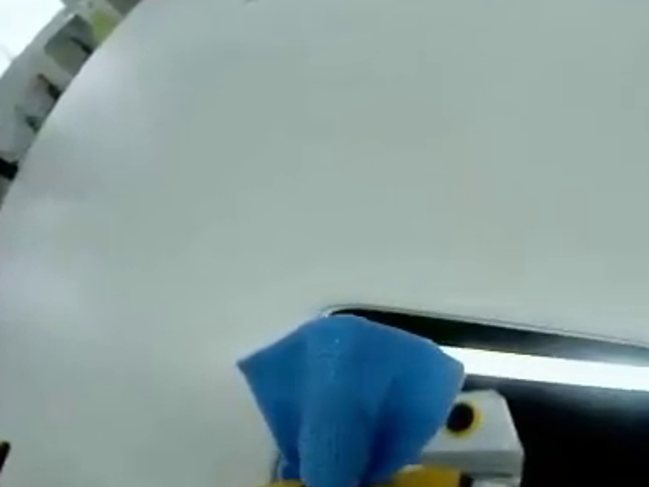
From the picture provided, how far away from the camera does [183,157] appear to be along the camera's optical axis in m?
0.248

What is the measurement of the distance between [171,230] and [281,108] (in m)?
0.105

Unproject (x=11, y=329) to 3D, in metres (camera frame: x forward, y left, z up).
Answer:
(0.273, 0.329, -0.069)

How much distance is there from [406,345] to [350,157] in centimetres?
11.2

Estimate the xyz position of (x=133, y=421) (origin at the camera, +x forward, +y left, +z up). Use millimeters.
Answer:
(166, 108, -95)

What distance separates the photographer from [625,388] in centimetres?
9.3

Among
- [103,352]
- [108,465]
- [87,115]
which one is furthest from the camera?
[87,115]

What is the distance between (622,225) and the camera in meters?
0.123

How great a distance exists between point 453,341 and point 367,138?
11.6 cm

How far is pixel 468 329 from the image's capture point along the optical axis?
0.411 ft

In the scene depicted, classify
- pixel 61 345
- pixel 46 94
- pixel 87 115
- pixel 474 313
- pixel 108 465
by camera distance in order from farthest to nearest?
pixel 46 94 → pixel 87 115 → pixel 61 345 → pixel 108 465 → pixel 474 313

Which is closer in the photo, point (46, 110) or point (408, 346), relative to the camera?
point (408, 346)

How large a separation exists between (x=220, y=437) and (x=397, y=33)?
27.3cm

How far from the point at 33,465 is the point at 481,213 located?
0.358 metres

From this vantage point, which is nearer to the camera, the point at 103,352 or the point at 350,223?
the point at 350,223

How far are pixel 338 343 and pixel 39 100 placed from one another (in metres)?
4.858

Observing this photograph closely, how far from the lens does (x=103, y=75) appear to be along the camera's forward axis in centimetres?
47.1

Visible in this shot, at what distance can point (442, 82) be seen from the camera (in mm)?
193

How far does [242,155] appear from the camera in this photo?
0.726 feet

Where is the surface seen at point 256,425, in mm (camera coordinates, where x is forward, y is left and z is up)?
(142, 30, -77)

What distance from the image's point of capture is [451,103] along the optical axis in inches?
7.22

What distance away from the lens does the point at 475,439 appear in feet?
0.335

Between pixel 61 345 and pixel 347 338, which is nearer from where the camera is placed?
pixel 347 338
